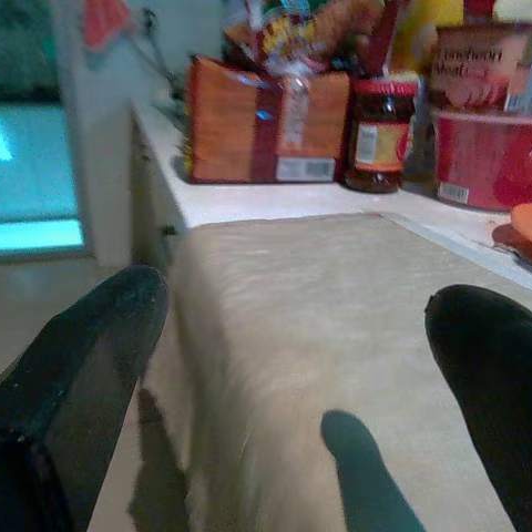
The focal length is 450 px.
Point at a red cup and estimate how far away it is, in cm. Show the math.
Location: (500, 161)
Edges: (503, 210), (507, 115)
Span in pixels = √((507 − 503)² + (210 − 115)²) = 95 px
Real span ≈ 8.2 cm
Depth = focal length × real span / span in pixels = 450 × 8.2 / 95 = 38.8 cm
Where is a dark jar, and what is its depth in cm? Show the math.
Location: (384, 108)
Edges: (375, 192), (386, 81)
Span in pixels = √((386 − 375)² + (192 − 81)²) = 112 px
Real span ≈ 10.5 cm
Depth = focal length × real span / span in pixels = 450 × 10.5 / 112 = 42.2 cm
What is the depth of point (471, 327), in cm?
8.6
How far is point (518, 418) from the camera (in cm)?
7.1
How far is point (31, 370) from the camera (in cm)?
6.2
